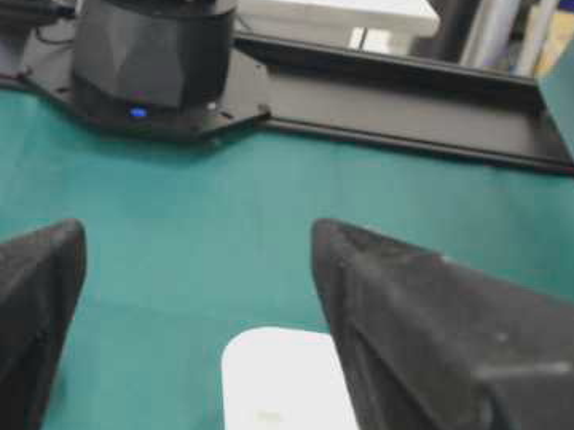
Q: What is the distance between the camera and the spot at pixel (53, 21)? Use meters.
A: 0.92 meters
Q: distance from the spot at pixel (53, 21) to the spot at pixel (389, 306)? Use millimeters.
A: 851 millimeters
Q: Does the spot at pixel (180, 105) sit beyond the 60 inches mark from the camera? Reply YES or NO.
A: NO
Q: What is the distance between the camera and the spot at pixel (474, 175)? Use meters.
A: 0.86 meters
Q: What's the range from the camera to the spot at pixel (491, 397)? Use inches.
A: 3 inches
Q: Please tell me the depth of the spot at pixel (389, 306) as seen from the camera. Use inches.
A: 5 inches
